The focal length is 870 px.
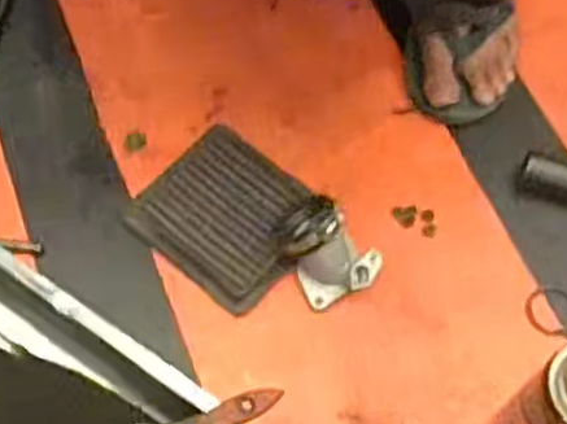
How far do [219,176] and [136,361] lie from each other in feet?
0.658

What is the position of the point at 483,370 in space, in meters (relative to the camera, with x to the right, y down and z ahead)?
(0.164, 0.131, 0.725)

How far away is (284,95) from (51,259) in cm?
27.8

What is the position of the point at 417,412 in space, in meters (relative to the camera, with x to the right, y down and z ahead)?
(0.106, 0.161, 0.700)

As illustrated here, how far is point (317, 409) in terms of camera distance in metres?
0.696

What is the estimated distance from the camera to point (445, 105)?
83.3 centimetres

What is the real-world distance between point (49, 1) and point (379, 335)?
460 millimetres

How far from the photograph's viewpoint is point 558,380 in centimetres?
51.2

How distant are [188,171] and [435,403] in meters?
0.298

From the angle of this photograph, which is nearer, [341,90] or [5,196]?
[5,196]

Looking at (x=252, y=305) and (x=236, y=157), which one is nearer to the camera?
(x=252, y=305)

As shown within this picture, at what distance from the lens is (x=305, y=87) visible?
861mm

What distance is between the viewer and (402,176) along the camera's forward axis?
0.802 meters

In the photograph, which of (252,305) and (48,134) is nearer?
(252,305)

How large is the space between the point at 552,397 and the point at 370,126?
375mm

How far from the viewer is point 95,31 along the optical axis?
86.7cm

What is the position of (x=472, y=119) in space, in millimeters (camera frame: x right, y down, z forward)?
(179, -87, 835)

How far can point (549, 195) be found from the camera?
0.800m

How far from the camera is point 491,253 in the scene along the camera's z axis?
773 mm

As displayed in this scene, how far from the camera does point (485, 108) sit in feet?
2.742

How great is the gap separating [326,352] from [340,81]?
11.16 inches
